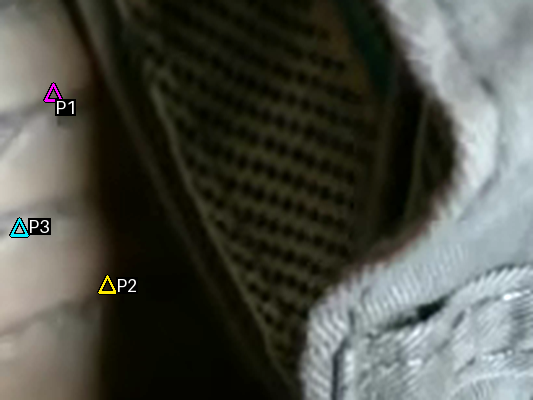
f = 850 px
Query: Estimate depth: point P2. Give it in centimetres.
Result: 7.5 cm.
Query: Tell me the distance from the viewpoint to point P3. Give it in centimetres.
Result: 7.0 cm.
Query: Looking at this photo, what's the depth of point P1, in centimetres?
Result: 7.0 cm.
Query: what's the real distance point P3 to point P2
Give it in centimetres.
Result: 0.9 cm.
